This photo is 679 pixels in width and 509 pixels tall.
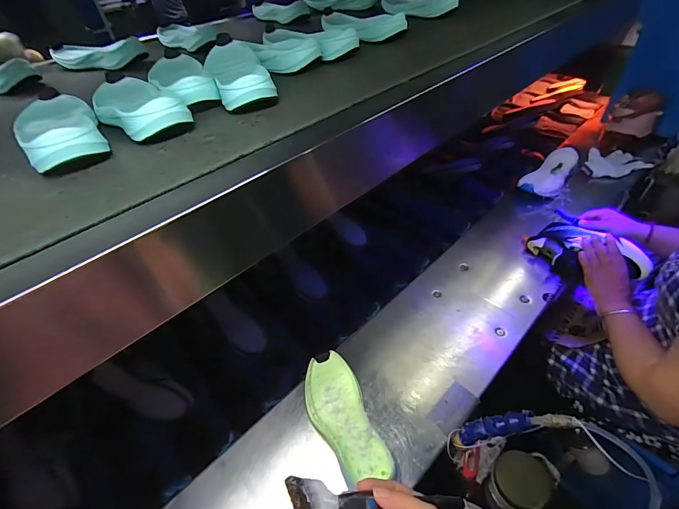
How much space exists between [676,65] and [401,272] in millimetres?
1094

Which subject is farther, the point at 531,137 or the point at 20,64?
the point at 531,137

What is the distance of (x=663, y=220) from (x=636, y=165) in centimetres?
29.5

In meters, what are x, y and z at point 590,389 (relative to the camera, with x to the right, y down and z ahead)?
(0.518, 0.279, 0.697)

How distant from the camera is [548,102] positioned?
132.0 cm

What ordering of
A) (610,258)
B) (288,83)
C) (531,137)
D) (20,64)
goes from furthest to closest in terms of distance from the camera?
(531,137), (610,258), (20,64), (288,83)

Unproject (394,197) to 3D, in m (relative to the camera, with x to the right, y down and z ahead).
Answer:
(0.186, -0.194, 1.144)

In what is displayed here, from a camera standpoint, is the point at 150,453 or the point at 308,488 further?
the point at 150,453

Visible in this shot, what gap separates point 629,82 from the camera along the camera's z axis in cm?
112.0

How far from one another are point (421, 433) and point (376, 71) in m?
0.575

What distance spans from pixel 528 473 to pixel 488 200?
752 millimetres

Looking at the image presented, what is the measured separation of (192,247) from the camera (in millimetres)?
638

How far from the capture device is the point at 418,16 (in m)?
0.772

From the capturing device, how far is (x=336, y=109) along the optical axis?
0.436 meters

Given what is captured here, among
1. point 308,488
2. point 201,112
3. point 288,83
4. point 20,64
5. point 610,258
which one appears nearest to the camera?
point 308,488

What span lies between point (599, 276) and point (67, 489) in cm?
103.9

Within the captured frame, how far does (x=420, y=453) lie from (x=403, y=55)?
647 mm

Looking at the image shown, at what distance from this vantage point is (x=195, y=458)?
590mm

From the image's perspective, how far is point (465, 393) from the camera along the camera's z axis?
569 millimetres

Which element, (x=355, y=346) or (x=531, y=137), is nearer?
(x=355, y=346)

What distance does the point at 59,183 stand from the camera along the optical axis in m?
0.340

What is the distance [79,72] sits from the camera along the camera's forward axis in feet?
2.302

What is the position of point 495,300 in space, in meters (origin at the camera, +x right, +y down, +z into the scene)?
(0.331, 0.099, 0.717)
